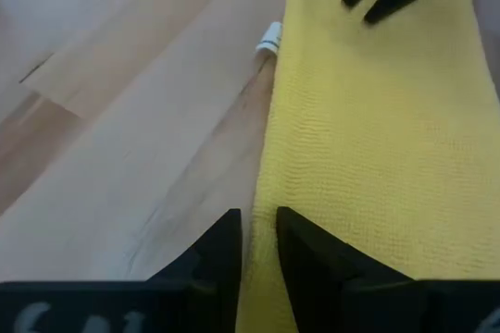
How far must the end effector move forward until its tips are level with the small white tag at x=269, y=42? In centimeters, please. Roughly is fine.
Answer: 5 centimeters
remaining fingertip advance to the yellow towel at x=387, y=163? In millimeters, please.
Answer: 17 millimeters
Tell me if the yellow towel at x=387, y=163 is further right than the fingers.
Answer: yes
